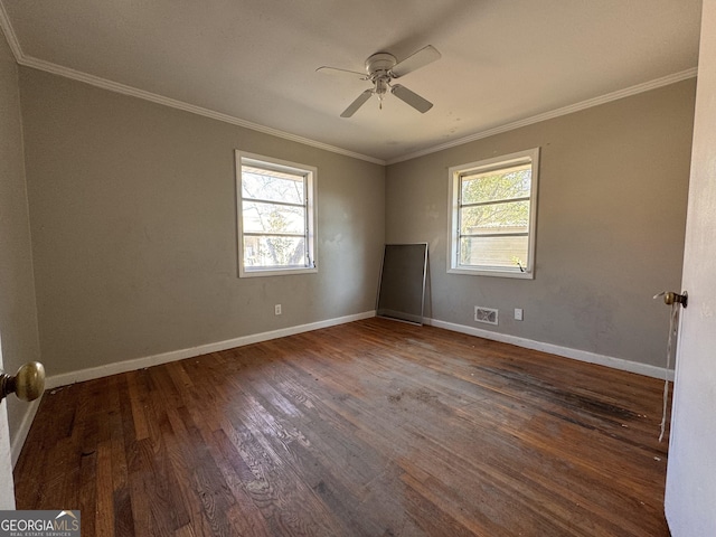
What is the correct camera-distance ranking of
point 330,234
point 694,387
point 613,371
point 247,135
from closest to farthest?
point 694,387 < point 613,371 < point 247,135 < point 330,234

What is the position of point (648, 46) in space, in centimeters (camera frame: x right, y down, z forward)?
(201, -154, 201)

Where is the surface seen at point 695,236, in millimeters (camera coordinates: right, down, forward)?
(1195, -113, 1027)

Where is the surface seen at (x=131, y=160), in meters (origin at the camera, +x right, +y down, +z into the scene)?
(-2.03, -0.97, 2.60)

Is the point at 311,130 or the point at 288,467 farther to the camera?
the point at 311,130

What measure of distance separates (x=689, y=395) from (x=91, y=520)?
7.68 feet

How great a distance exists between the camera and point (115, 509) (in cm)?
126

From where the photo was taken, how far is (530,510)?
1.26 meters

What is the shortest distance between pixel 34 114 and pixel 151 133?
74cm

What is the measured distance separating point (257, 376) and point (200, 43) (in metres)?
2.57

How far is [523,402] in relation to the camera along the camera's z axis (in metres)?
2.15

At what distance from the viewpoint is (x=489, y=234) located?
3.64 metres

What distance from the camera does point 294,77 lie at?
7.83 feet

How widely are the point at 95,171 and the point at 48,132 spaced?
1.18ft

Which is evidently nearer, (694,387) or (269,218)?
(694,387)

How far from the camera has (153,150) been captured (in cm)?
271

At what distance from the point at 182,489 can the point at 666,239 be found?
3830 millimetres

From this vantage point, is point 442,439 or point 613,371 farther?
point 613,371

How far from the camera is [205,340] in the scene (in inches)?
122

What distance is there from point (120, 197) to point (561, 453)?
3.75m

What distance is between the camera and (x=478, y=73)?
7.64ft

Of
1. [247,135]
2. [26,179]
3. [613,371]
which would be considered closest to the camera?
[26,179]

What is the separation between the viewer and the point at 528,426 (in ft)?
6.08
